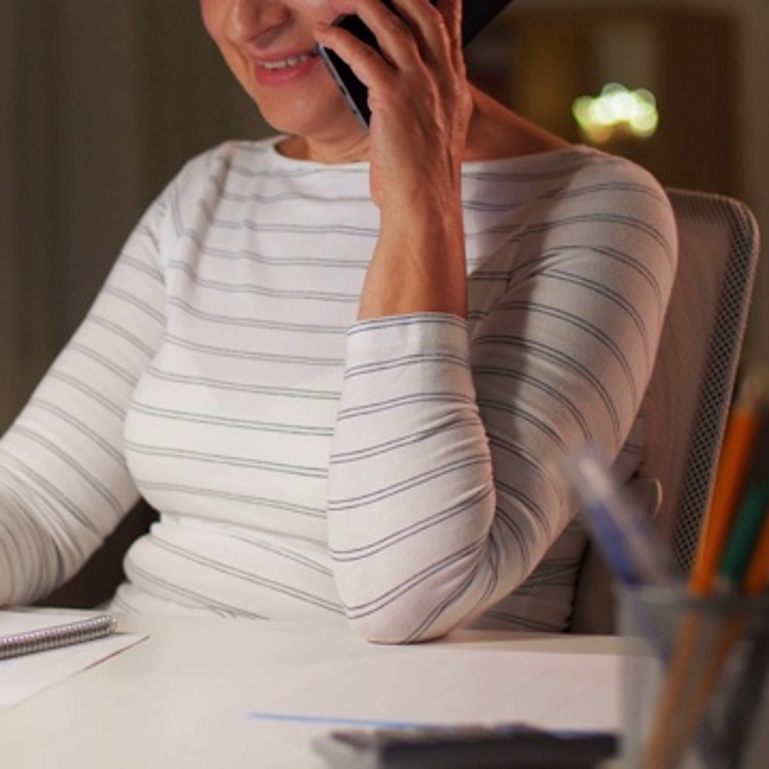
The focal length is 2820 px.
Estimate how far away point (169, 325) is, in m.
1.968
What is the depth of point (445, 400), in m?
1.631
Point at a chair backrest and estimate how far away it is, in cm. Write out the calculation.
Location: (686, 381)
Edge pixels: (609, 629), (733, 201)
Apparent size = sqrt((733 - 609)**2 + (629 - 201)**2) = 446 px
Real size ~ 28.8 cm
Depth = focal length * real size / apparent size = 2820 * 28.8 / 446 = 182.1 cm
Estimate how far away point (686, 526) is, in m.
1.828
